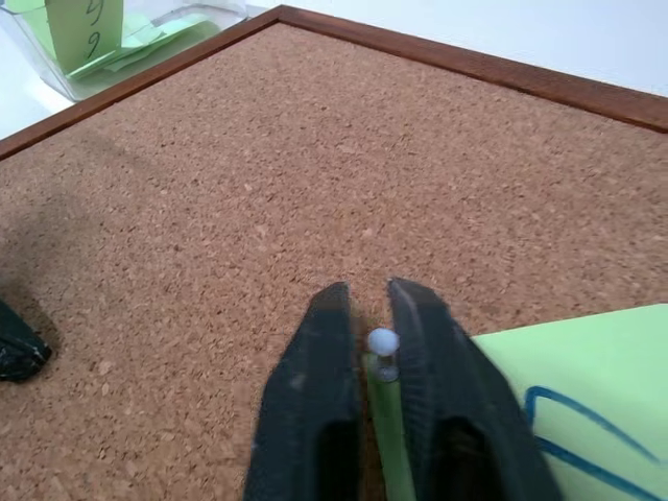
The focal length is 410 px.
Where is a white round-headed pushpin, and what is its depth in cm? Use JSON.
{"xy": [383, 340], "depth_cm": 8.8}
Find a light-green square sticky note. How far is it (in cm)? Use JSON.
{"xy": [568, 402], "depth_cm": 8.7}
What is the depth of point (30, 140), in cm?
21.1
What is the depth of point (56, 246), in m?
0.152
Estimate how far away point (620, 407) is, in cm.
8.4
